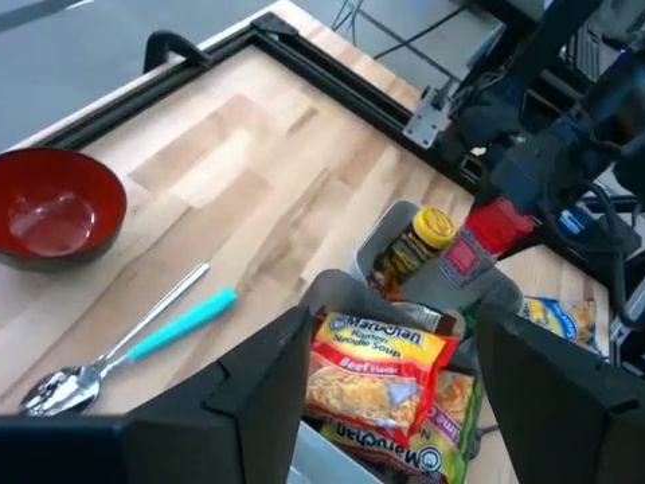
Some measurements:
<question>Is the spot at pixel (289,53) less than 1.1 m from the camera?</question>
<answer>Yep</answer>
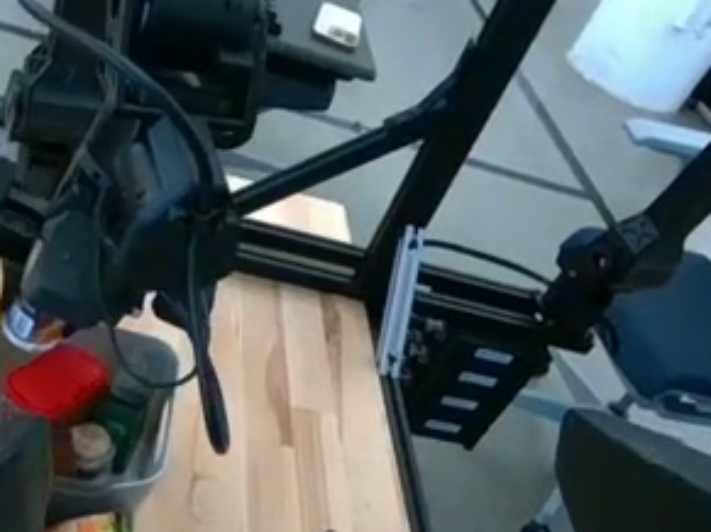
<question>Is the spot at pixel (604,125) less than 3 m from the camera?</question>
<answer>Nope</answer>
